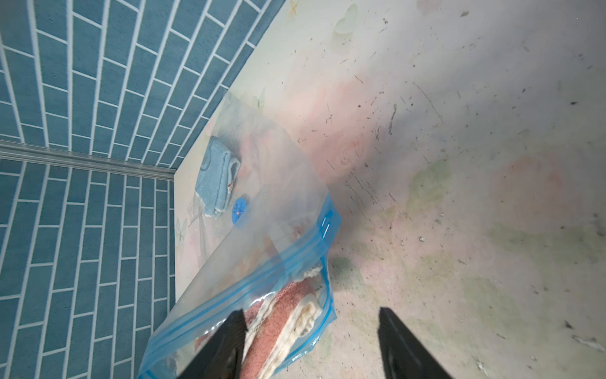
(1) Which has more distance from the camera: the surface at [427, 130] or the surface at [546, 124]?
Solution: surface at [427, 130]
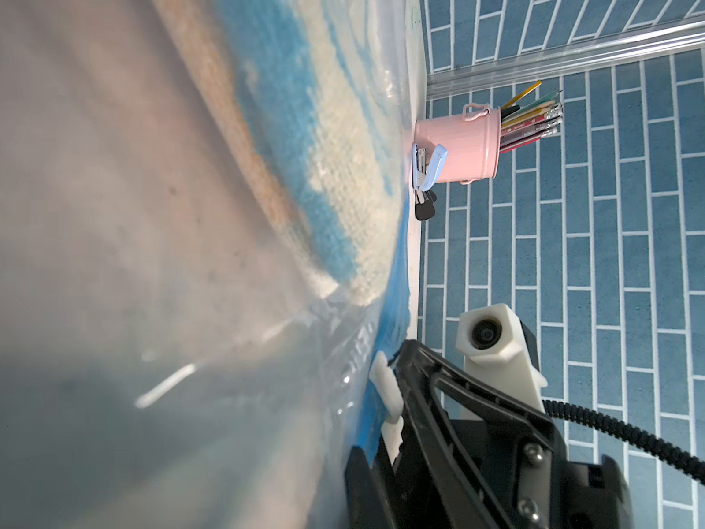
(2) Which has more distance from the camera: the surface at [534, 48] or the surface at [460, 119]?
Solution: surface at [534, 48]
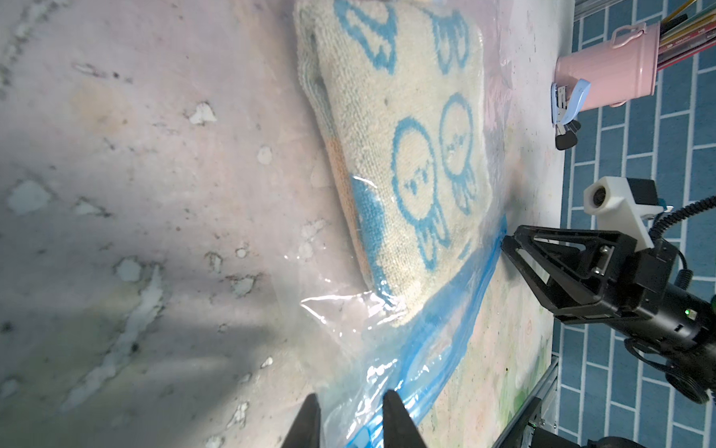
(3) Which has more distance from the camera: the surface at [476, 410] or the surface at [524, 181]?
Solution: surface at [524, 181]
